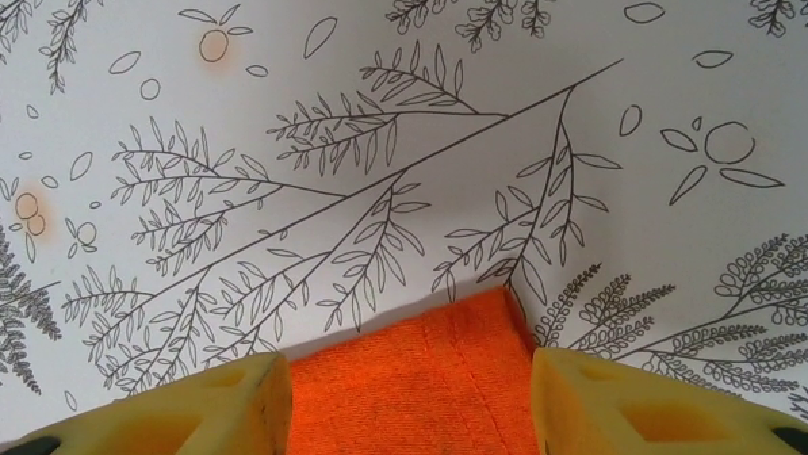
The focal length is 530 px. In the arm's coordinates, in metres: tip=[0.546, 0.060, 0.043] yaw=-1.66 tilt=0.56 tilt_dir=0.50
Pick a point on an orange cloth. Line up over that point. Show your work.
Orange cloth: at (414, 409)
Spot straight below the gripper: (441, 341)
Offset right in the image ≈ -0.007 m
Offset up in the image ≈ -0.016 m
Image right, in the arm's axes = (cos(yaw), sin(yaw)) = (cos(-1.66), sin(-1.66)) = (-0.089, -0.996)
Image up, in the arm's axes = (-sin(yaw), cos(yaw)) = (0.996, -0.089)
Move = offset right × image right + offset up × image up = -0.007 × (-0.089, -0.996) + (-0.016) × (0.996, -0.089) = (-0.015, 0.008) m
Goal = tip + move = (0.546, 0.060) + (-0.015, 0.008) = (0.531, 0.068) m
Length of the move = √((-0.015)² + 0.008²) = 0.017 m
Lined up before moving (within 0.02 m)? 0.017 < 0.02, so yes
